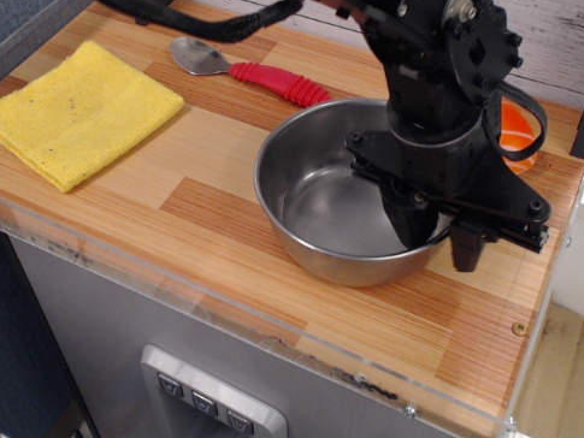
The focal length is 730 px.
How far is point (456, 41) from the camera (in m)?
0.245
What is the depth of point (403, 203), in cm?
35.8
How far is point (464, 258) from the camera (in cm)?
35.9
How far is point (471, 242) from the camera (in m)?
0.341
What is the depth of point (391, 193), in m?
0.356
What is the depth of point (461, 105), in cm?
29.1
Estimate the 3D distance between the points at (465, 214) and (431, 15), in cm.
13.5
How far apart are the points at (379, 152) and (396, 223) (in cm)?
4.3
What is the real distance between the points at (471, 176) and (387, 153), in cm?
4.2
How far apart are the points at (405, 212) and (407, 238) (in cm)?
2.6
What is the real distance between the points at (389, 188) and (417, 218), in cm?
3.3
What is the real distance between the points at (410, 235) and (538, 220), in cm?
8.2
